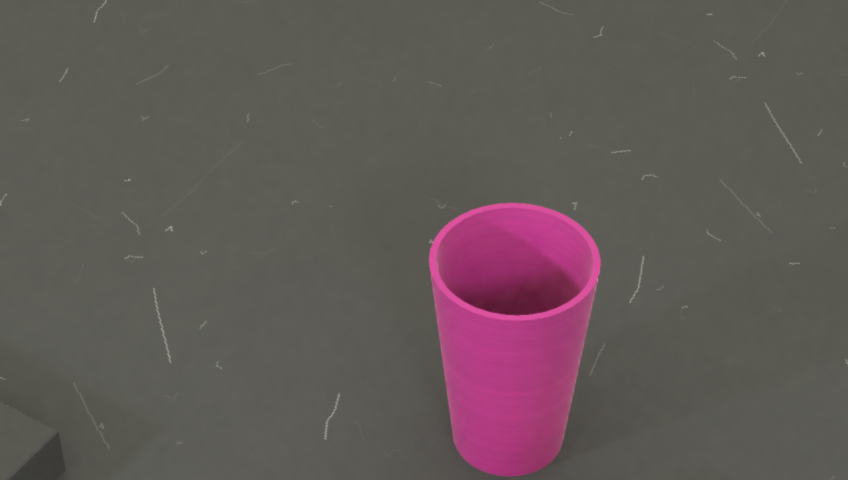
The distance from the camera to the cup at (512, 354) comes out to 826 mm.
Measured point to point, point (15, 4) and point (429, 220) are 304 mm apart.
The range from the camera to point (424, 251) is 1000 mm.
